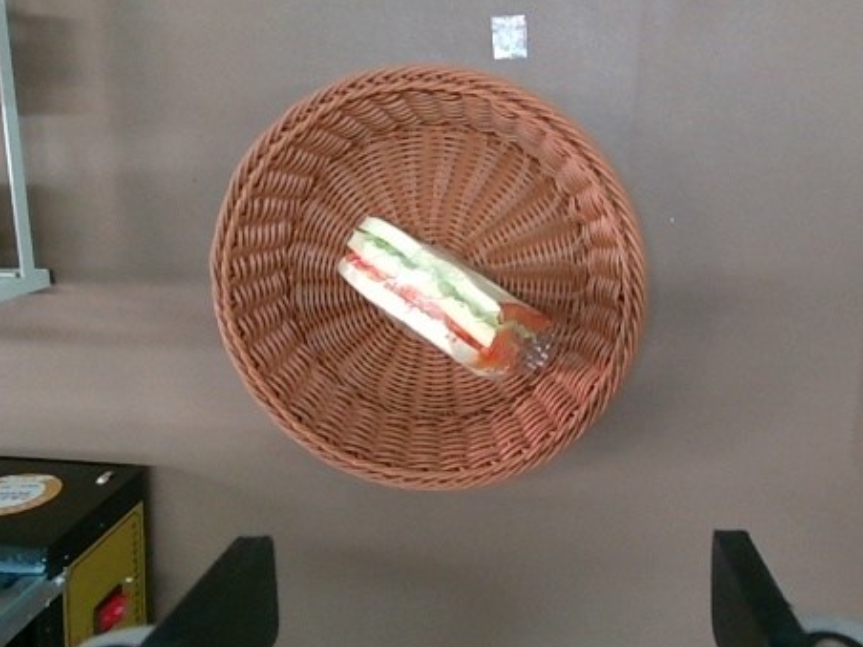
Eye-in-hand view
The side-to-side move that centers the gripper on the basket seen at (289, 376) is 6.7 inches left.
Measured left/right from the fingertips, the sandwich sits 1.9 inches left.
The along-axis distance from the fingertips to the sandwich works out to 12.0 inches.
The forward distance from the fingertips along the tool axis to the basket is 14.3 inches.
